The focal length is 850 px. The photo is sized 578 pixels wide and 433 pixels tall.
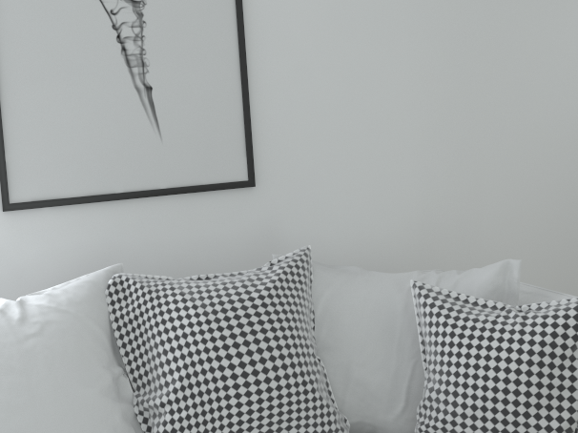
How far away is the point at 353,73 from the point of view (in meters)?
2.57

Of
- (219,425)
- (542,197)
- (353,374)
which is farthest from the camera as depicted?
(542,197)

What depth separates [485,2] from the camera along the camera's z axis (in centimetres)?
272

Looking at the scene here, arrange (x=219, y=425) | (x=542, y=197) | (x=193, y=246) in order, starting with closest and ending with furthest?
(x=219, y=425)
(x=193, y=246)
(x=542, y=197)

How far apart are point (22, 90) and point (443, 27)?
1.31 metres

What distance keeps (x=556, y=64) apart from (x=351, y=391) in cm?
139

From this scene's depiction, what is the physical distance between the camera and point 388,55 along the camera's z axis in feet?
8.56

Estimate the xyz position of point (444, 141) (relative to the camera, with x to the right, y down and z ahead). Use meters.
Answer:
(0.49, -0.24, 2.71)

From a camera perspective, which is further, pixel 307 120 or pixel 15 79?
pixel 307 120

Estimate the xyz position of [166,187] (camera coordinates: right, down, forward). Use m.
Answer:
(-0.35, -0.08, 2.38)

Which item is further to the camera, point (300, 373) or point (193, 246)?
point (193, 246)

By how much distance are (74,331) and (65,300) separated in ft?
0.29

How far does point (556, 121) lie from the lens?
112 inches

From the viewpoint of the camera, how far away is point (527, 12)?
278 cm

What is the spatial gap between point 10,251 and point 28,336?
1.56 ft

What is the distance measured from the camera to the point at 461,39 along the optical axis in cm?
270

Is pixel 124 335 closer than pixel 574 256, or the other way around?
pixel 124 335

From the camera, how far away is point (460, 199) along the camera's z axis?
274cm

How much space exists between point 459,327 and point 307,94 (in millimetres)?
919

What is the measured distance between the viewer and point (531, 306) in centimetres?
192

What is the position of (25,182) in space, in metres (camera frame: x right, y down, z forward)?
(-0.71, -0.09, 2.23)

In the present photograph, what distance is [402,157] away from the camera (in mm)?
2655

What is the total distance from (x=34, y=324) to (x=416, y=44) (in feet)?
4.79
